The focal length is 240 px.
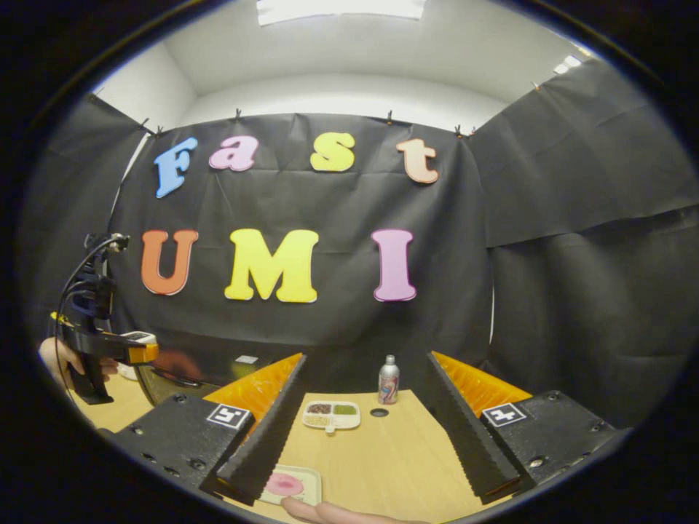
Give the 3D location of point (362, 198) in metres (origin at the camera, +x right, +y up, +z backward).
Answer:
(0.051, 0.300, -0.941)

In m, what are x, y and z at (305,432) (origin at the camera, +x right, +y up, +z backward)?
(-0.121, -0.490, -0.437)

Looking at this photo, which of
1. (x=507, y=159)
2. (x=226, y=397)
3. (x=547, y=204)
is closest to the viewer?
(x=226, y=397)

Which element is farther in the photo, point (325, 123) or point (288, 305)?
point (325, 123)

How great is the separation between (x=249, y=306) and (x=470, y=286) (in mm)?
879

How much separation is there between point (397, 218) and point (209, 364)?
100.3 cm

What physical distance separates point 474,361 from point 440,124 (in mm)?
1507

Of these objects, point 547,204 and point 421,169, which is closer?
point 547,204

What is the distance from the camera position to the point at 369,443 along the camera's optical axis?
0.393 metres

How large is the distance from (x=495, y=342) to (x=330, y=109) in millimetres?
1698

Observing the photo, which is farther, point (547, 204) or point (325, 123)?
point (325, 123)

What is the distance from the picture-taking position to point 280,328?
2.651 feet

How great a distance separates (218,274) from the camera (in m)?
0.811

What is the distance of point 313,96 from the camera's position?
1217 millimetres

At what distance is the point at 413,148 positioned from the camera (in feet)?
3.373

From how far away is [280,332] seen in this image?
2.638ft

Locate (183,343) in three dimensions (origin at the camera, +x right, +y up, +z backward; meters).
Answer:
(-0.651, -0.348, -0.686)

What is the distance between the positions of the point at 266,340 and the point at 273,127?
3.764ft

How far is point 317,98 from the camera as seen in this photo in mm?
1214

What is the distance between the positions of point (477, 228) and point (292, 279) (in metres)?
0.827

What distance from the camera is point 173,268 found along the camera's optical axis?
30.10 inches

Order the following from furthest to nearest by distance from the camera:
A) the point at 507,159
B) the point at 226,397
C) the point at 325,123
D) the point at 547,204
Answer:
the point at 325,123
the point at 507,159
the point at 547,204
the point at 226,397

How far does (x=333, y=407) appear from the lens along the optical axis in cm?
57.5
